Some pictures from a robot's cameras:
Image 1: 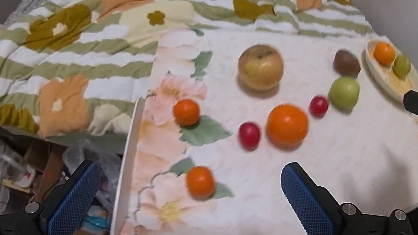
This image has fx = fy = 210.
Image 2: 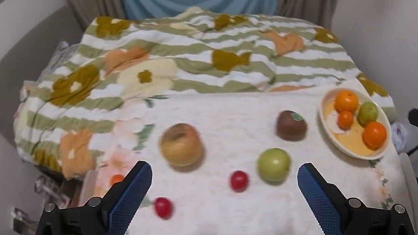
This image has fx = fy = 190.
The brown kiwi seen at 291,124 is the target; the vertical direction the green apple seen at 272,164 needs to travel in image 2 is up.
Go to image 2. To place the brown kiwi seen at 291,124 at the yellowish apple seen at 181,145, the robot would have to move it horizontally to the left in the image.
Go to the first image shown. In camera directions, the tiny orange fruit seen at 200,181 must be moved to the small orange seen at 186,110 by 0.6 inches to the left, 3.0 inches up and 2.2 inches forward.
